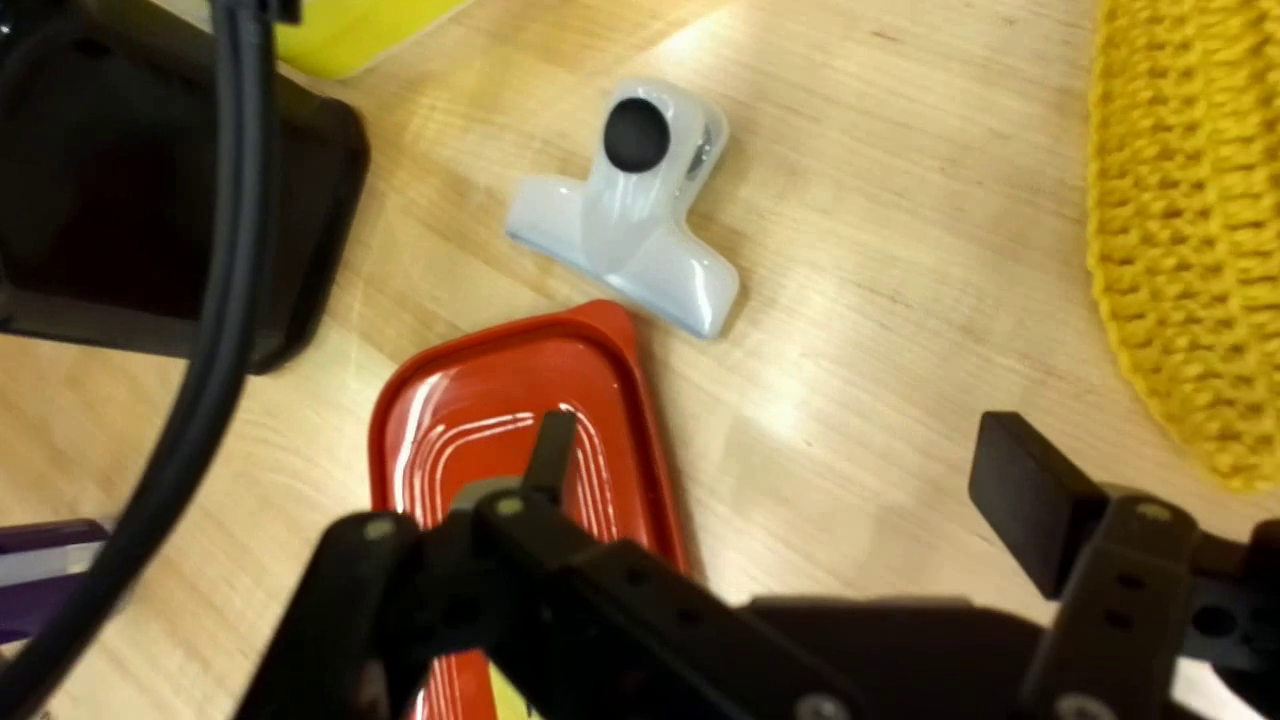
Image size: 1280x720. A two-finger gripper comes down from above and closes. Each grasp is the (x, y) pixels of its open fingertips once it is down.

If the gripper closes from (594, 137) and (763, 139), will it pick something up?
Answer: Yes

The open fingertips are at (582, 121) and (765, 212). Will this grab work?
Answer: Yes

